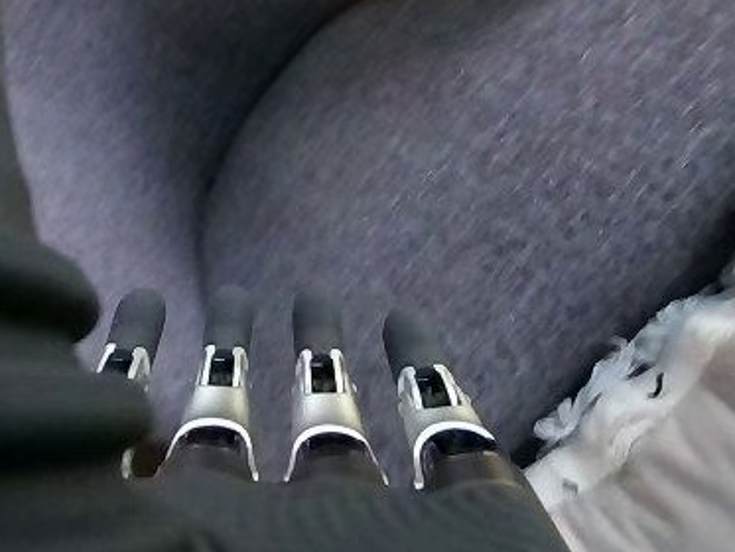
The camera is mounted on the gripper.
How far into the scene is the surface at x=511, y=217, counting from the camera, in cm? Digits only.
47.7
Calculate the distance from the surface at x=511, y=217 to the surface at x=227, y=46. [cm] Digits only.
53.3
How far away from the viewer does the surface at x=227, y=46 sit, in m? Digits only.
0.817
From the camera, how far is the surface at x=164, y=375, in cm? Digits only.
60.0
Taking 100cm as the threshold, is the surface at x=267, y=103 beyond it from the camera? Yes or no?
No.
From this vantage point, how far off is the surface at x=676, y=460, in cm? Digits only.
40.0
